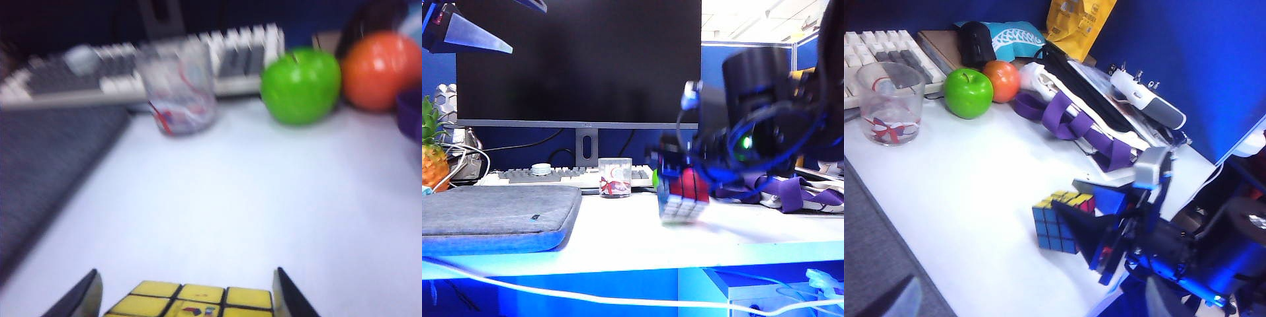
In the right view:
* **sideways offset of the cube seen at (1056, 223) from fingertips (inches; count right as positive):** 0.1
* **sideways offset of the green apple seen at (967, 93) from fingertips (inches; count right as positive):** -5.6
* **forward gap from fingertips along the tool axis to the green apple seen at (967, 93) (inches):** 15.8
